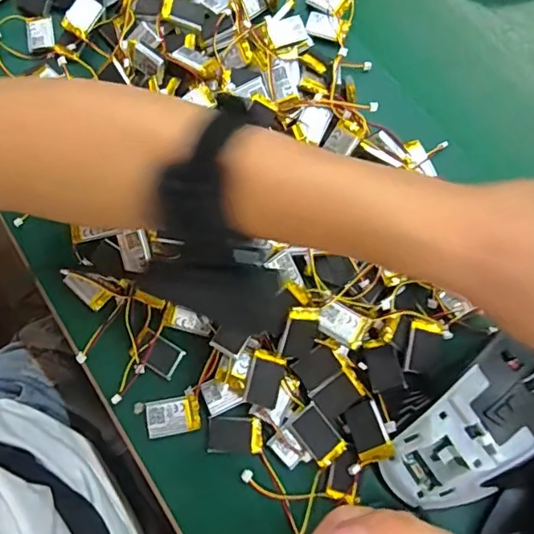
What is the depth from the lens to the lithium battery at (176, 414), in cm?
31.2
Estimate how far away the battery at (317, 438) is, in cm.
30.1
